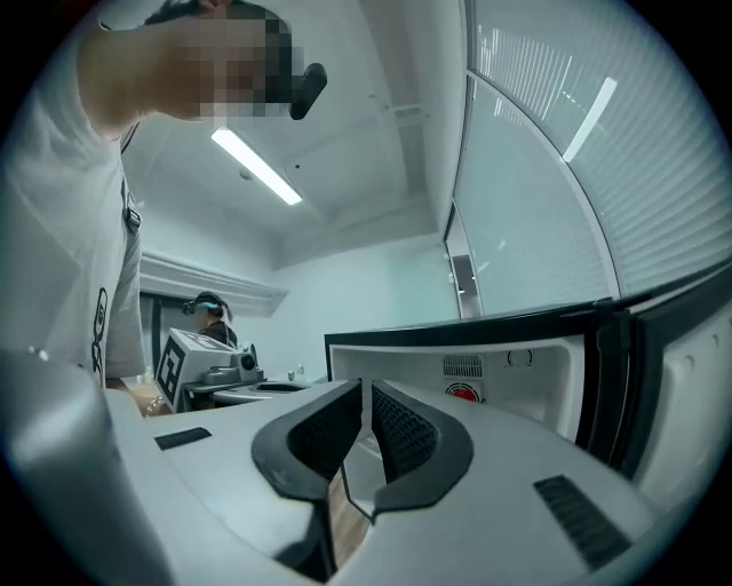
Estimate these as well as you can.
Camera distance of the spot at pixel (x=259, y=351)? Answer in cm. about 259.6 cm
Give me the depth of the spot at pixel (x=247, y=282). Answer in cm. about 227.3 cm
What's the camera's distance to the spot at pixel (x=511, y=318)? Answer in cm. about 12.3 cm
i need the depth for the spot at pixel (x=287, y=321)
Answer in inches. about 110.4 in
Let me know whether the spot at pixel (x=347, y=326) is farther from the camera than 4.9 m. no
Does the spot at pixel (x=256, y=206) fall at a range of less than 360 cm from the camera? yes
